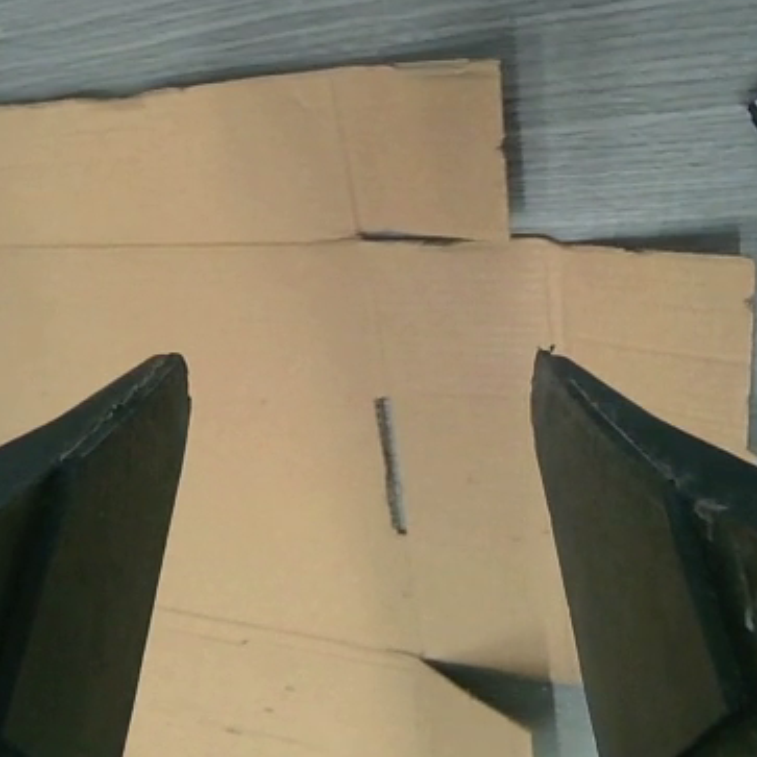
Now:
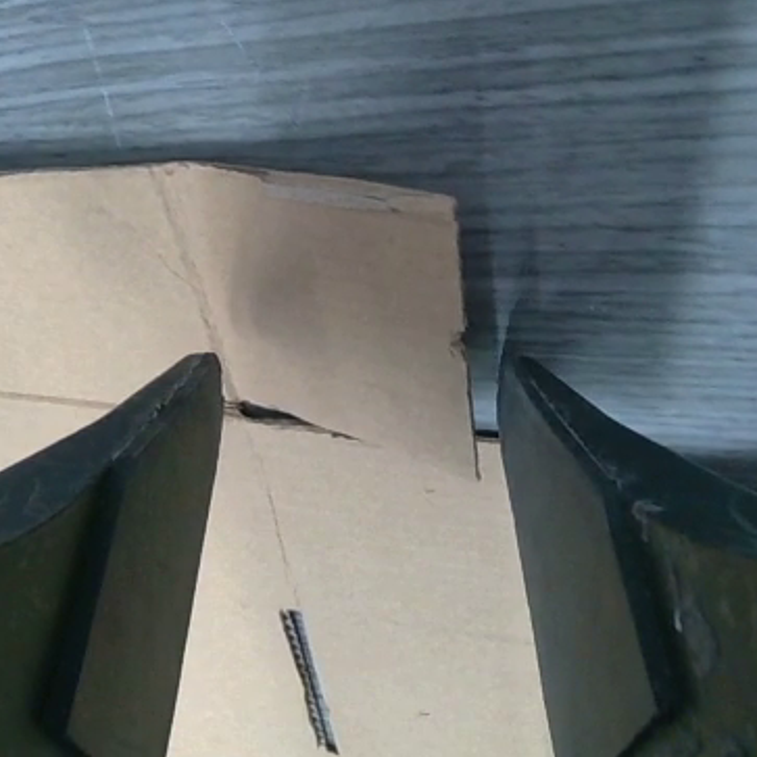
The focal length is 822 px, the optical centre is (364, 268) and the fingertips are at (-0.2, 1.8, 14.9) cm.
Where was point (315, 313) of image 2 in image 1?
[416, 157]
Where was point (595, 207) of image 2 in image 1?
[575, 80]
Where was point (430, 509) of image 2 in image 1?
[481, 295]
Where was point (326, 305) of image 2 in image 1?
[423, 151]
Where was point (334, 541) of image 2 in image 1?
[416, 331]
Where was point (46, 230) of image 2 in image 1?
[257, 116]
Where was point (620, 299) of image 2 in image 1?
[591, 135]
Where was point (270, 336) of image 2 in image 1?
[388, 175]
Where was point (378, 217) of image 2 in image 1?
[456, 79]
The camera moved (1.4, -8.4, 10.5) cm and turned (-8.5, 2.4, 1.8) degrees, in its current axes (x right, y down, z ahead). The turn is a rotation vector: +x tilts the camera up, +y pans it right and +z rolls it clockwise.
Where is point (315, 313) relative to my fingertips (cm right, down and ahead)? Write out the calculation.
Match in image 1: (416, 157)
Lens distortion: small
Corrected for the turn = (416, 157) rotated by (8.5, -2.4, -1.8) degrees = (377, 29)
Shift in y = 29 - 313 = -284 px
Pixels from centre = 29 - 268 = -239 px
Depth = (focal length * move down - pixels from centre * move ahead) / shift = (822 * (-8.4) - (-239) * 10.5) / (-284) = (-6904.8 - (-2509.5)) / (-284) = -4395.3 / (-284) = 15.5 cm
Right of the camera = (x - centre x) * depth / focal length = (315 - 364) * 15.5 / 822 = -0.9 cm
Down from the camera = (y - centre y) * depth / focal length = (313 - 268) * 15.5 / 822 = 0.8 cm
From the fingertips = (right, down, depth) - fingertips = (-0.9, 0.8, 15.5) - (-0.2, 1.8, 14.9) = (-0.7, -1.0, 0.6) cm
Between the fingers? maybe
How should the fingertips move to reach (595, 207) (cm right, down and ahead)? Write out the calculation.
Match in image 1: (575, 80)
Lens distortion: small
Corrected for the turn = (575, 80) rotated by (8.5, -2.4, -1.8) degrees = (539, -58)
Shift in y = -58 - 207 = -265 px
Pixels from centre = -58 - 268 = -326 px
Depth = (focal length * move down - pixels from centre * move ahead) / shift = (822 * (-8.4) - (-326) * 10.5) / (-265) = (-6904.8 - (-3423)) / (-265) = -3481.8 / (-265) = 13.1 cm
Right of the camera = (x - centre x) * depth / focal length = (595 - 364) * 13.1 / 822 = 3.7 cm
Down from the camera = (y - centre y) * depth / focal length = (207 - 268) * 13.1 / 822 = -1.0 cm
From the fingertips = (right, down, depth) - fingertips = (3.7, -1.0, 13.1) - (-0.2, 1.8, 14.9) = (3.9, -2.8, -1.8) cm
Between the fingers? no
